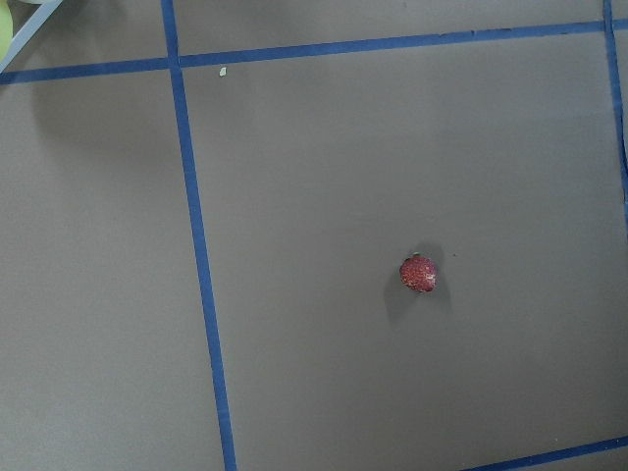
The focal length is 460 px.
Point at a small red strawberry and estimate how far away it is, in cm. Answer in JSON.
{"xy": [417, 272], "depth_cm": 38.2}
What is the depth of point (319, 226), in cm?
40.0
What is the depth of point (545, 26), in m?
0.42
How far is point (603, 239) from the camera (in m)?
0.43
